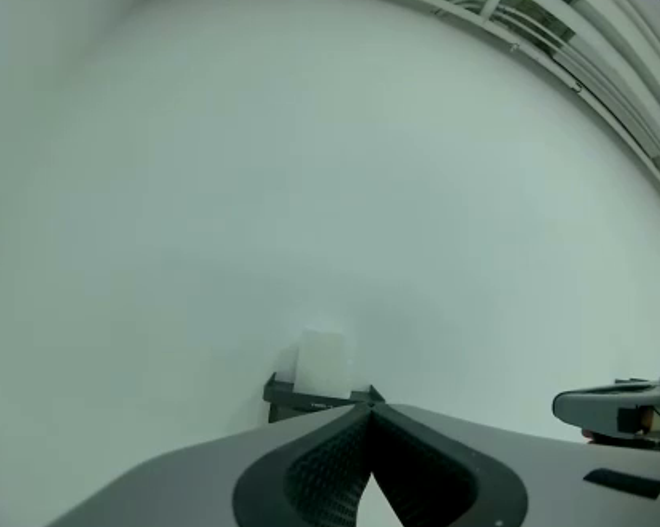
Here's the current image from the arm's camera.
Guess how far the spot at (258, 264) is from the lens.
17.3in
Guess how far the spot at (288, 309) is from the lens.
16.8in
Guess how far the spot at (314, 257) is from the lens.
17.8in
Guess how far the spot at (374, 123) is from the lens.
21.4in
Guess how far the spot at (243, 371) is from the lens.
15.5in
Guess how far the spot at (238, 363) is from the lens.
15.6in
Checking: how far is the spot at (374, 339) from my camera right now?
16.8in
